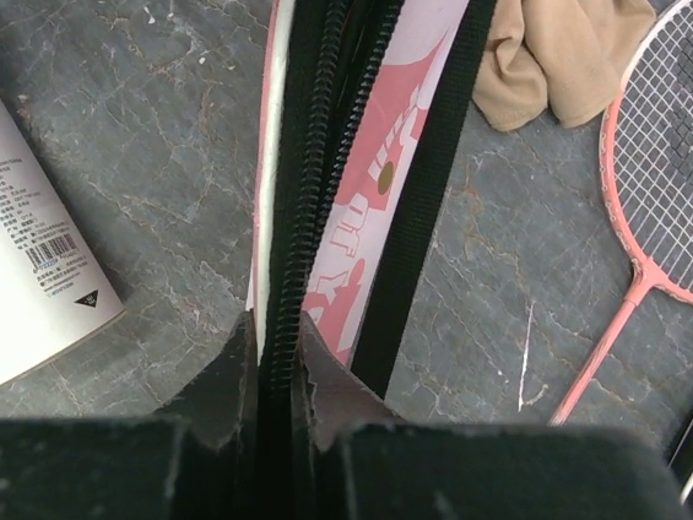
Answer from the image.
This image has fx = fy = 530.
When point (476, 422) and point (205, 141) are compared by camera distance, the farther is point (476, 422).
distance from point (476, 422) to point (604, 201) is roughly 163 mm
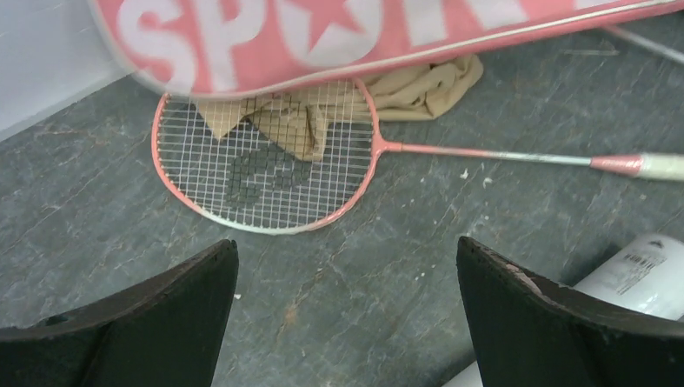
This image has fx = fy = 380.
When point (371, 69) and point (651, 67) are compared by camera distance, the farther is point (651, 67).
distance from point (302, 24) to point (651, 67) is roughly 419 mm
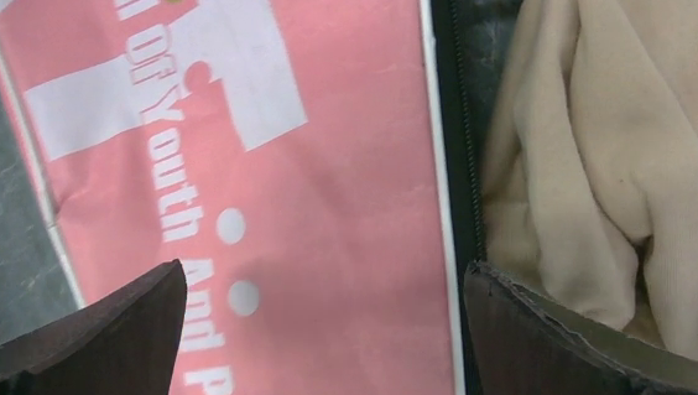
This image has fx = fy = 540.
When point (107, 154) and point (626, 372) are compared by camera distance, the farther is point (107, 154).
distance from point (626, 372) to point (454, 99) is roughly 101 mm
